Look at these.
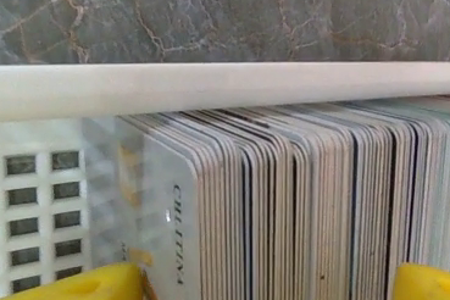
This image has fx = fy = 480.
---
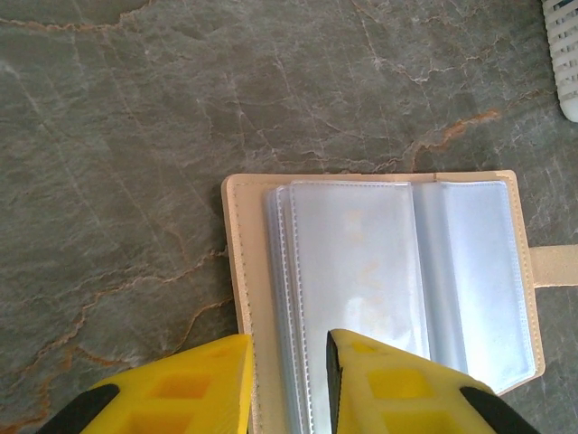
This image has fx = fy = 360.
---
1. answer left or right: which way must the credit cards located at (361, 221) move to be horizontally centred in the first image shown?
left
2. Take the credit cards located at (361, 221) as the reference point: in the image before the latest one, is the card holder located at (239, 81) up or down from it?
up
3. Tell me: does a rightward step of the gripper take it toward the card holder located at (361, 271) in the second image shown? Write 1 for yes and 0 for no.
1
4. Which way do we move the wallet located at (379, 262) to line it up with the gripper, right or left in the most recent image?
left
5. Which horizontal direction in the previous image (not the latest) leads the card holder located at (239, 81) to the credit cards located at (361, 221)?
right
